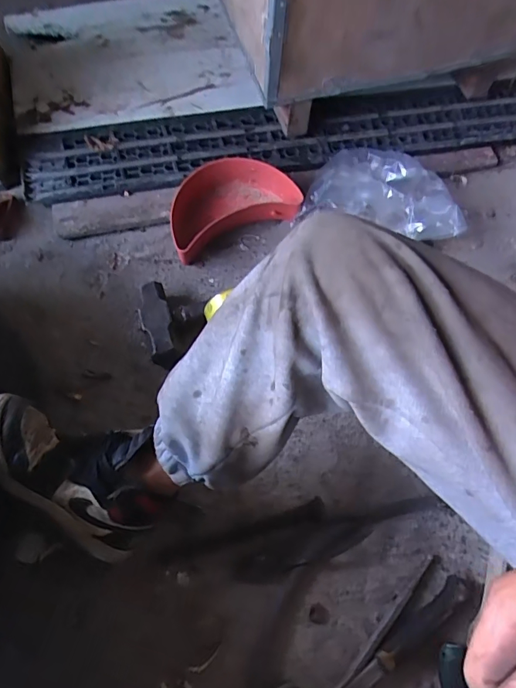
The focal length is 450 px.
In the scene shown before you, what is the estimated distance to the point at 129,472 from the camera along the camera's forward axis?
20.86 inches

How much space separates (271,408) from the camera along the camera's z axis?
0.453 m

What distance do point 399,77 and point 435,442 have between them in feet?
2.443

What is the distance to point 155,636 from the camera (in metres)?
0.589

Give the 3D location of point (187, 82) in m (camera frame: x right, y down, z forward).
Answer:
(-0.147, -0.549, 0.952)

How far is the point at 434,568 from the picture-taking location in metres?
0.638

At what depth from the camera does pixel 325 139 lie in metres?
0.924

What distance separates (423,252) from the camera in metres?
0.380

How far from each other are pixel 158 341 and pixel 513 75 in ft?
3.070

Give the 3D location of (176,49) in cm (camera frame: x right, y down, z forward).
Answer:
(-17.0, -61.8, 95.2)

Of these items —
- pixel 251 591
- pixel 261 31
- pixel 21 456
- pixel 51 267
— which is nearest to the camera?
pixel 21 456

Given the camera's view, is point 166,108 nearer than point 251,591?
No

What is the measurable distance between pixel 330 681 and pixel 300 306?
1.628 feet

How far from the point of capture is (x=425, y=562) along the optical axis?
640mm

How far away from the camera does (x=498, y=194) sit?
0.922 meters

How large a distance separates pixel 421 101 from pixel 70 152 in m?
0.732

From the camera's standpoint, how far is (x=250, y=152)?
900 millimetres

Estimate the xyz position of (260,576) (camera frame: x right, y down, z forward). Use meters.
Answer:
(0.003, 0.317, 0.618)

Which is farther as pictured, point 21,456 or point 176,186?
point 176,186

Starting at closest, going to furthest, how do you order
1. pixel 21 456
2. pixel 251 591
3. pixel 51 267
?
1. pixel 21 456
2. pixel 251 591
3. pixel 51 267

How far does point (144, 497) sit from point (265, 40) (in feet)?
2.251

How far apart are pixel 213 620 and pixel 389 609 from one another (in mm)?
238

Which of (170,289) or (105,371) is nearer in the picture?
(105,371)
